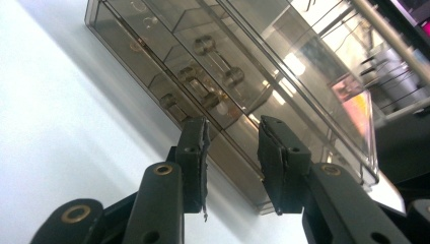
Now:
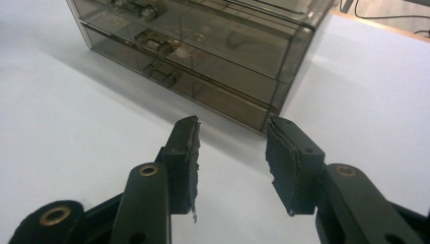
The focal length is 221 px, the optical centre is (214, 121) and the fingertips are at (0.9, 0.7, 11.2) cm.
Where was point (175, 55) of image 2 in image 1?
[216, 110]
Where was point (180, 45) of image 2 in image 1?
[223, 98]
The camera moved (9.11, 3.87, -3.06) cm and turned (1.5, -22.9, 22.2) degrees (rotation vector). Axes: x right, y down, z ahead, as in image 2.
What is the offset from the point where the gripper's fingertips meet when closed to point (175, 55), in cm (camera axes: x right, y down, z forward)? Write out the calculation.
In image 1: (216, 110)
Lens distortion: small
With the camera's turn undone = (216, 110) rotated by (-1.5, 22.9, -22.2) degrees = (303, 97)
Disparity in x = 303 - 175 = 128 px
Pixels from centre = 303 - 214 = 89 px
Depth = (focal length * move right - pixels from centre * move ahead) / disparity = (221 * 9.11 - 89 * (-3.06)) / 128 = (2013.31 - (-272.34)) / 128 = 2285.65 / 128 = 17.9 cm
Right of the camera = (x - centre x) * depth / focal length = (175 - 214) * 17.9 / 221 = -3.2 cm
Down from the camera = (y - centre y) * depth / focal length = (55 - 121) * 17.9 / 221 = -5.3 cm
Offset = (right, down, depth) - fingertips = (-3.2, -5.3, 17.9) - (0.9, 0.7, 11.2) = (-4.1, -6.0, 6.7) cm
If I closed now, would that point be between the fingertips? no
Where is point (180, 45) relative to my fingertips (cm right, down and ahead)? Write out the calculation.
In image 1: (223, 98)
Lens distortion: small
With the camera's turn undone = (223, 98) rotated by (-1.5, 22.9, -22.2) degrees = (306, 82)
Disparity in x = 306 - 180 = 126 px
Pixels from centre = 306 - 214 = 92 px
Depth = (focal length * move right - pixels from centre * move ahead) / disparity = (221 * 9.11 - 92 * (-3.06)) / 126 = (2013.31 - (-281.52)) / 126 = 2294.83 / 126 = 18.2 cm
Right of the camera = (x - centre x) * depth / focal length = (180 - 214) * 18.2 / 221 = -2.8 cm
Down from the camera = (y - centre y) * depth / focal length = (45 - 121) * 18.2 / 221 = -6.3 cm
Offset = (right, down, depth) - fingertips = (-2.8, -6.3, 18.2) - (0.9, 0.7, 11.2) = (-3.7, -7.0, 7.0) cm
If I closed now, would that point be between the fingertips? no
